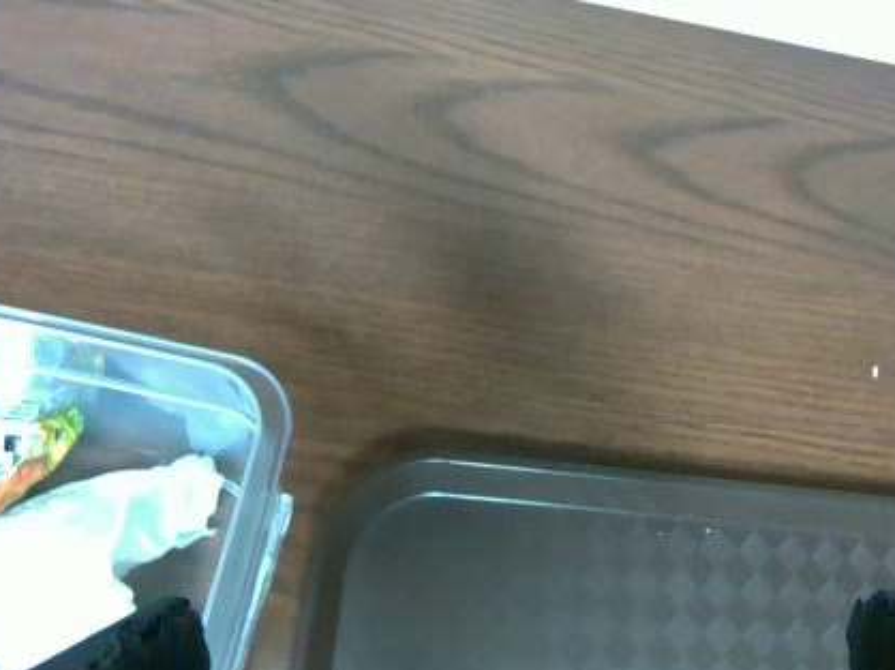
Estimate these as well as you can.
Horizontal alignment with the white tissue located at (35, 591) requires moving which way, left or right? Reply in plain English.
Pretty sure it's left.

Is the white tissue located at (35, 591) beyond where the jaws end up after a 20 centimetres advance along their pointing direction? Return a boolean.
False

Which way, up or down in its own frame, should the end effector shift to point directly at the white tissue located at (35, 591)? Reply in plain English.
Shift down.

